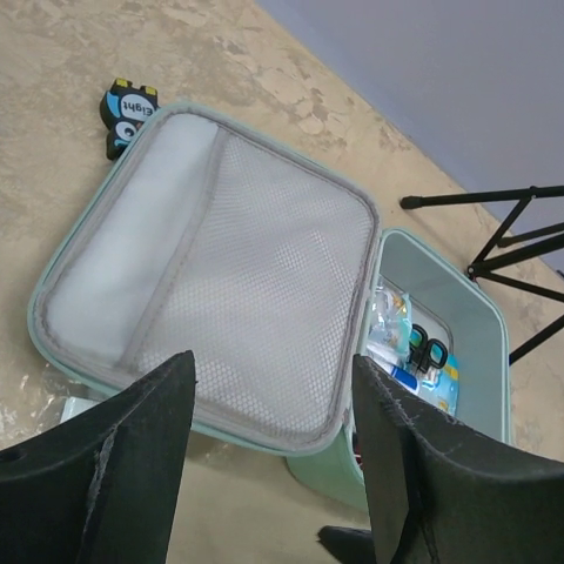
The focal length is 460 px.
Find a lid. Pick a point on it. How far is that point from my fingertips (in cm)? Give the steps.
Where the fingertips would meet: at (272, 361), depth ~ 14.8 cm
Lid: at (217, 246), depth ~ 35.2 cm
Forward = object depth - fingertip depth = 35.2 - 14.8 = 20.4 cm
Right of the fingertips ~ -5.3 cm
Down from the fingertips ~ -5.5 cm
Total distance = sqrt(forward**2 + right**2 + down**2) = sqrt(20.4**2 + (-5.3)**2 + (-5.5)**2) = 21.8 cm
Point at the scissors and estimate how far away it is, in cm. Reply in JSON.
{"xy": [429, 353], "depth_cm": 52.3}
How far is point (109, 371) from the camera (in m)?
0.284
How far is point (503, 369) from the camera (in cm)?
51.6
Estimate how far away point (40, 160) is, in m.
0.338
